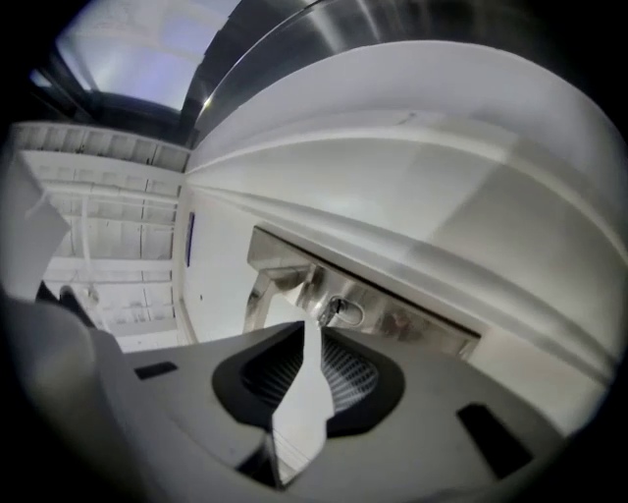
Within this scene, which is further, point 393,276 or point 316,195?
point 316,195

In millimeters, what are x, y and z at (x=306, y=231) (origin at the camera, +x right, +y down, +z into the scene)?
(-6, -18, 152)

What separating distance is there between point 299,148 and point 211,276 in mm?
474

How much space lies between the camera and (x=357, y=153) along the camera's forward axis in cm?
10.1

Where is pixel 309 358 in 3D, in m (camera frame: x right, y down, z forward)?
(-0.004, 0.158, 0.185)

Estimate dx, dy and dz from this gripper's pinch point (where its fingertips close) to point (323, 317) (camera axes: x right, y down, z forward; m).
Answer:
(0.020, 0.026, 0.055)

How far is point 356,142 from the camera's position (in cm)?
9.9

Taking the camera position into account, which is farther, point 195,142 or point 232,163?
point 195,142

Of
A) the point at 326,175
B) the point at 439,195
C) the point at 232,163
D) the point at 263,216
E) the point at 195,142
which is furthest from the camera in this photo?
the point at 195,142

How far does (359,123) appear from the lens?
94 millimetres

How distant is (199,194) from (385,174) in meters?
0.809

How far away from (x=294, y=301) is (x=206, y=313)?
54.8cm

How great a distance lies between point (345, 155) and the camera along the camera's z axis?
0.352 ft

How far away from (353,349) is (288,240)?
0.530 ft

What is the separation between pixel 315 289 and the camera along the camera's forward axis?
16.5cm

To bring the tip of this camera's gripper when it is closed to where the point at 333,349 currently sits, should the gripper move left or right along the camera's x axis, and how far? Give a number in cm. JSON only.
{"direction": "right", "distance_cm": 2.2}

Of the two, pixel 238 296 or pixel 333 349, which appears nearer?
pixel 333 349

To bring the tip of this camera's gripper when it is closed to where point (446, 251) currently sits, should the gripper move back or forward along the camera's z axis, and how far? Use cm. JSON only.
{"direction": "back", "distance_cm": 2.9}

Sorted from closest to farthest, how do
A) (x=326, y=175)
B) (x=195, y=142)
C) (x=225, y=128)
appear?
(x=326, y=175)
(x=225, y=128)
(x=195, y=142)

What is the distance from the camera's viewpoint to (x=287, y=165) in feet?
0.497

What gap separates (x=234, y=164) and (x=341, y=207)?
0.237 meters

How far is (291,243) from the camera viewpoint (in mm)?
205

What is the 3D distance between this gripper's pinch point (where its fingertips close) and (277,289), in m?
0.052

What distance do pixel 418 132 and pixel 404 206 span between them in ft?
0.172

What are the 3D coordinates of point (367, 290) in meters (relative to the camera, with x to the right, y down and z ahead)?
(0.052, 0.039, 0.131)

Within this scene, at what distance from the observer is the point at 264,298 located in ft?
0.473

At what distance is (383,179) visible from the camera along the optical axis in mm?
94
